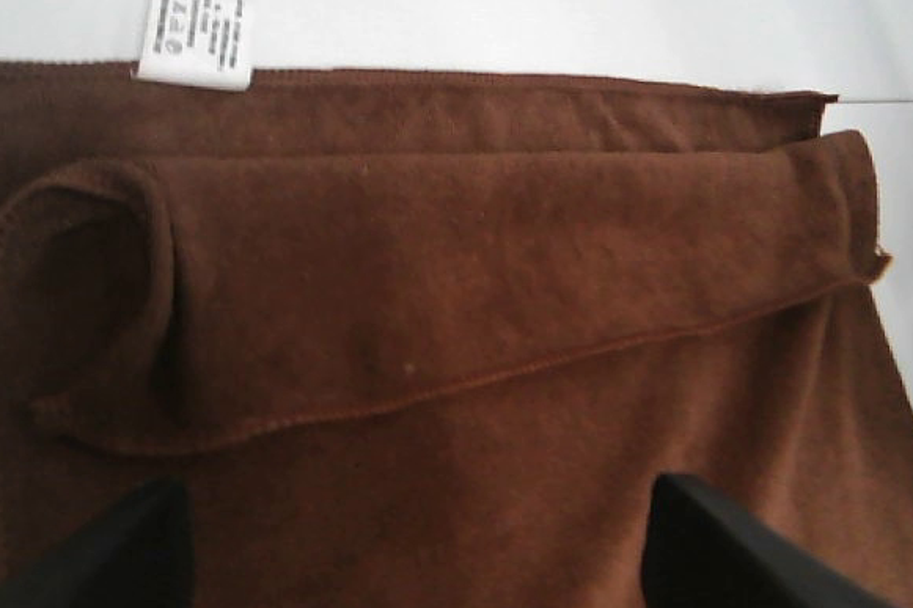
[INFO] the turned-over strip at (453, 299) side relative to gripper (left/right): right
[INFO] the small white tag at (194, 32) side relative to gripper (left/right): left
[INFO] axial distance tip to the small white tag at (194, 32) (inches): 4.0
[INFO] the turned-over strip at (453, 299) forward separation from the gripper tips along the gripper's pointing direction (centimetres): 10.8
